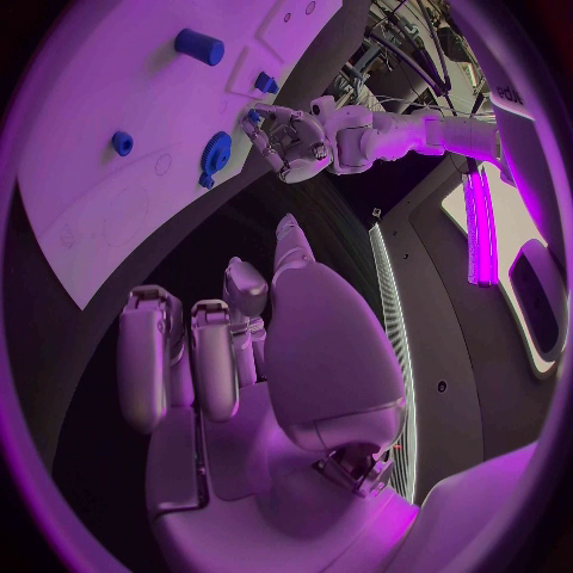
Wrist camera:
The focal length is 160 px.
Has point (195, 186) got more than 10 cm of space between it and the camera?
Yes
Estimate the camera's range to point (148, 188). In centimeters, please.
13.3 cm
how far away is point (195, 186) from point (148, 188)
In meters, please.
0.103 m
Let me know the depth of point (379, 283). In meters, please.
2.113 m
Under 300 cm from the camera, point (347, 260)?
Yes
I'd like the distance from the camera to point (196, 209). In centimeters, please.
31.4 cm
